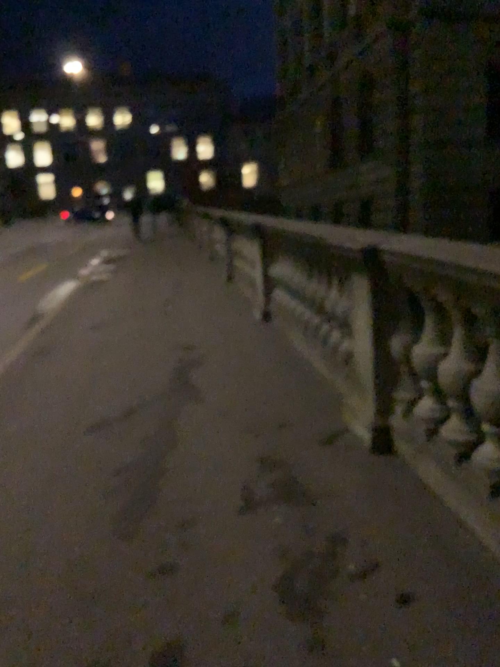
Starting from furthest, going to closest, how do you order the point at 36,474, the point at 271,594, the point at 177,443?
the point at 177,443 → the point at 36,474 → the point at 271,594

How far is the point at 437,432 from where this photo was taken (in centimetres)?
246

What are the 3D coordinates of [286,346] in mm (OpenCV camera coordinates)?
(324, 175, 4871)

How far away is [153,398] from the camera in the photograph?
4.00 metres

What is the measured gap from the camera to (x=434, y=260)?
2.15m

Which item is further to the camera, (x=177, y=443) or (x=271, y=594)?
(x=177, y=443)

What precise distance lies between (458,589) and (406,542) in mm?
286

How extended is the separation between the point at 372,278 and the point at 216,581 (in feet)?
5.16

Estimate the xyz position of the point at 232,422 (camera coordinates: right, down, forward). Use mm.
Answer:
(-104, 585, 3451)

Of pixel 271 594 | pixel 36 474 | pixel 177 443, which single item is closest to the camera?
pixel 271 594

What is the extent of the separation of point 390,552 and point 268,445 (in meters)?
1.09

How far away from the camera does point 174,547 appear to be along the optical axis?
2.24m

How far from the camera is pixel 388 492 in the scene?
2473 millimetres

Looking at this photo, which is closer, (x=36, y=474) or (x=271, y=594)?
(x=271, y=594)

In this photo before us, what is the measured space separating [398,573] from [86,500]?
1.47 metres

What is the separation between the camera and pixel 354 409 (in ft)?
11.0

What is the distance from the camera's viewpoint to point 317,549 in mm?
2143

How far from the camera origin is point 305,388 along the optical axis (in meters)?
3.87

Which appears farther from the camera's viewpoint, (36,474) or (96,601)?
(36,474)

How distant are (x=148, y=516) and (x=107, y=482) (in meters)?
0.44

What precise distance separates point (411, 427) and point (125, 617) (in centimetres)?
147

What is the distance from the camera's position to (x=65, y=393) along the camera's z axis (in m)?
4.27

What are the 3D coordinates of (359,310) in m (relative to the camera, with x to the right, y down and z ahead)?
(0.59, -0.09, 3.02)
